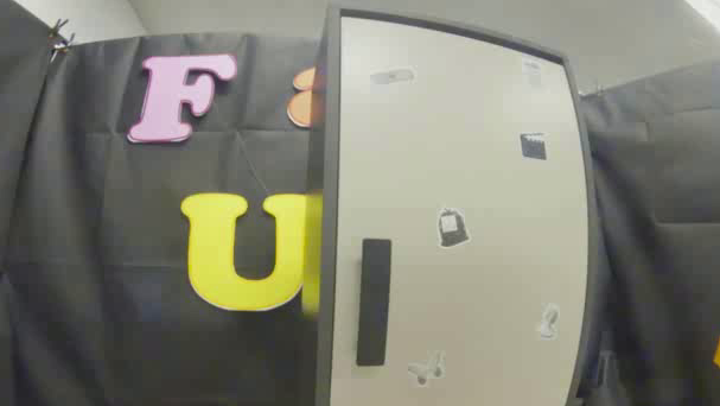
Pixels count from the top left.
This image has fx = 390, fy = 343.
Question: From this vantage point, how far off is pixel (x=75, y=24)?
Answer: In this image, the depth of pixel (x=75, y=24) is roughly 54.9 in.

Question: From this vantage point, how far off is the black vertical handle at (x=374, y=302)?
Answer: In this image, the depth of the black vertical handle at (x=374, y=302) is roughly 14.7 in.

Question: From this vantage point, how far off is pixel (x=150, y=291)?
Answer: In this image, the depth of pixel (x=150, y=291) is roughly 31.3 in.

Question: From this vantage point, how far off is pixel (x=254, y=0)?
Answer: In this image, the depth of pixel (x=254, y=0) is roughly 87.3 in.

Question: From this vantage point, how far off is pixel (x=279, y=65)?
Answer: In this image, the depth of pixel (x=279, y=65) is roughly 41.1 in.

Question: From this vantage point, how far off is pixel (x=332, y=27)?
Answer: In this image, the depth of pixel (x=332, y=27) is roughly 18.5 in.

